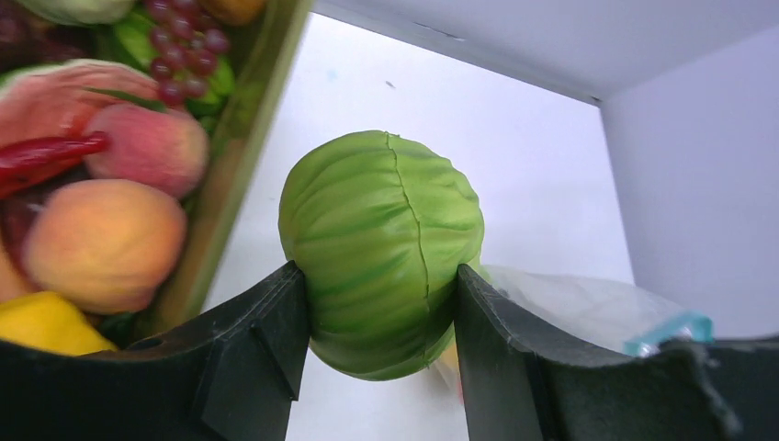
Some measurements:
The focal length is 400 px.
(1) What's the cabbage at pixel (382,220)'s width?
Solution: approx. 62 millimetres
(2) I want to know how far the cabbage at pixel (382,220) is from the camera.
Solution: approx. 119 millimetres
